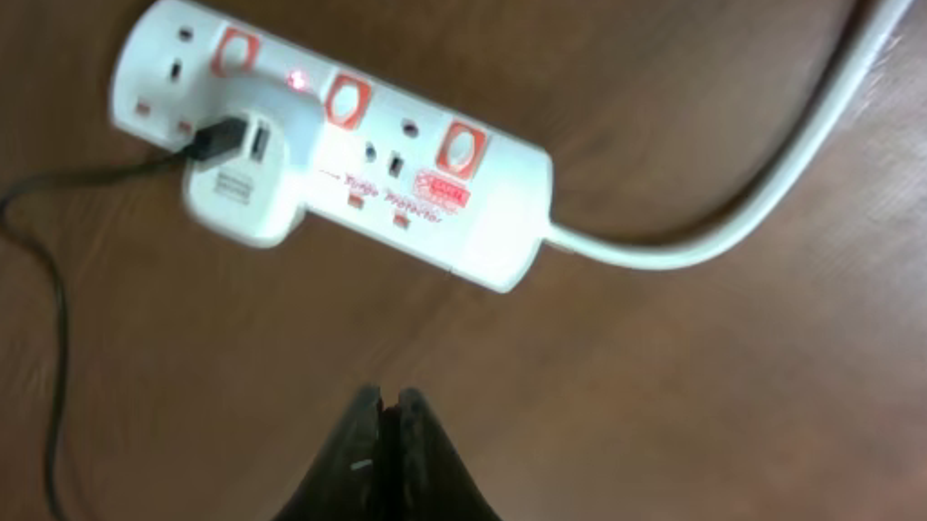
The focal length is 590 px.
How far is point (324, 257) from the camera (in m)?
0.301
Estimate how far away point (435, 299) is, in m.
0.297
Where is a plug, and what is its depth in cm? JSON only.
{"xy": [245, 194], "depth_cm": 23.5}
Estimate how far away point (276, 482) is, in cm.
34.4
